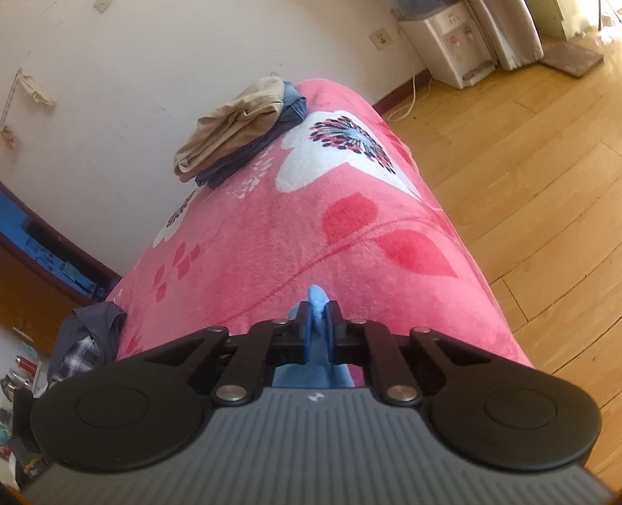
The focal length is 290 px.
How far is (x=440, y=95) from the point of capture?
1.078 meters

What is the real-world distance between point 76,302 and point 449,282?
290.0cm

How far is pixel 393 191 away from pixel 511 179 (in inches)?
25.62

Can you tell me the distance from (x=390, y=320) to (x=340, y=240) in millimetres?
76

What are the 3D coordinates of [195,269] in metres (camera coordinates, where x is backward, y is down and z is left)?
(-0.378, 0.038, 0.167)

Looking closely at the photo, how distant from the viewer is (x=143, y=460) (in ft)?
0.104

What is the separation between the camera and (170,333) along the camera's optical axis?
32.9 cm

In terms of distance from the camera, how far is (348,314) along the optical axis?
0.551ft

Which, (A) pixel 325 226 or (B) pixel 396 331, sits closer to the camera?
(B) pixel 396 331

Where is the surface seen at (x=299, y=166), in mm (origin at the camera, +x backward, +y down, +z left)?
(-316, -84, 18)

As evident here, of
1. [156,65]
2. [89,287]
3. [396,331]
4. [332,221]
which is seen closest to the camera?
[396,331]

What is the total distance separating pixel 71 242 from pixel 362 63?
218.6 centimetres

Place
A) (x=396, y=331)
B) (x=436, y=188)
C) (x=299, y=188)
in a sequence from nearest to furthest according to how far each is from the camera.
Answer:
(x=396, y=331)
(x=299, y=188)
(x=436, y=188)

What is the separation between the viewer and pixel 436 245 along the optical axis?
187 millimetres

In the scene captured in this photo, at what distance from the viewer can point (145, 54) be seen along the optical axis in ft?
3.107

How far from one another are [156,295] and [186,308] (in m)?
0.178

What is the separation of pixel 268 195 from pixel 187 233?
0.254 metres

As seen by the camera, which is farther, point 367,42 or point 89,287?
point 89,287

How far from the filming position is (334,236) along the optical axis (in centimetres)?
21.4

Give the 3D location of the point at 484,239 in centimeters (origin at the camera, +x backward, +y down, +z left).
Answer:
(-64.1, -0.5, -42.5)

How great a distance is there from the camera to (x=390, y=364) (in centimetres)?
6.9

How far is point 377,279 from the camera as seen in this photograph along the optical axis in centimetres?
17.0

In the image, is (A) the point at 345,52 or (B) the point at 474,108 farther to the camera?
(A) the point at 345,52
